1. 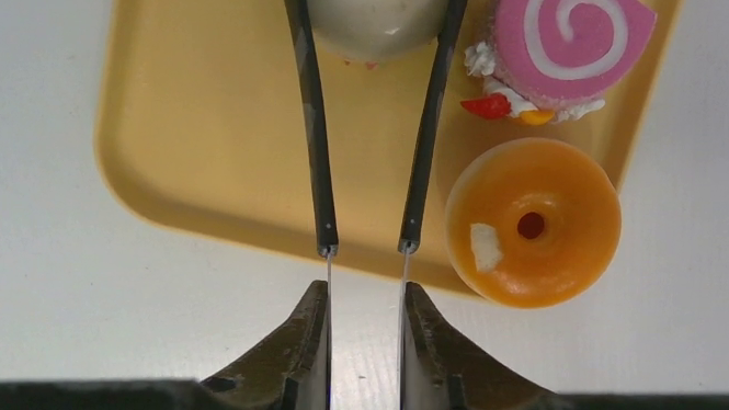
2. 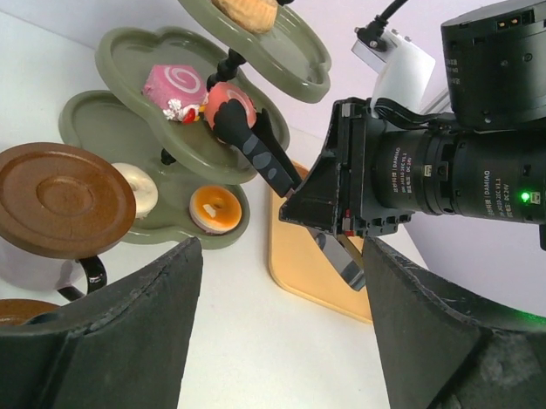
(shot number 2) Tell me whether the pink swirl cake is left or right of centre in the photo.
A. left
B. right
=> A. left
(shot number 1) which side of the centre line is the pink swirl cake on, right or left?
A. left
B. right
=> B. right
